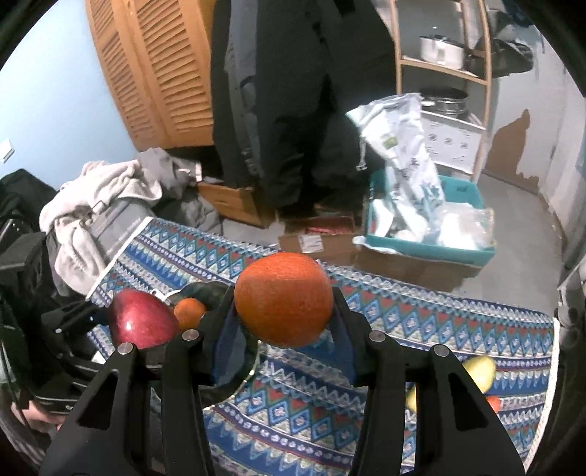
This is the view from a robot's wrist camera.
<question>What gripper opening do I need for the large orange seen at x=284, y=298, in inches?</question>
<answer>Around 1.7 in, I'd say.</answer>
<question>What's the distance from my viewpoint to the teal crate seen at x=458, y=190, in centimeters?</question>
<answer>It's about 52.9 cm away.</answer>
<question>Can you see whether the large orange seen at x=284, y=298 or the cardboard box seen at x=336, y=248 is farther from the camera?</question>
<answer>The cardboard box is deeper.</answer>
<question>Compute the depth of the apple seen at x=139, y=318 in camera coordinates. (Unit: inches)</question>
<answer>The camera is 5.6 in from the apple seen at x=139, y=318.</answer>
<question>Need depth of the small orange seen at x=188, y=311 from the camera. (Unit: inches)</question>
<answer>About 14.3 in.</answer>
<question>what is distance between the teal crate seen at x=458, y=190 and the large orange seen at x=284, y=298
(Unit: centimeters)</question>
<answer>I'd say 71.6 cm.</answer>
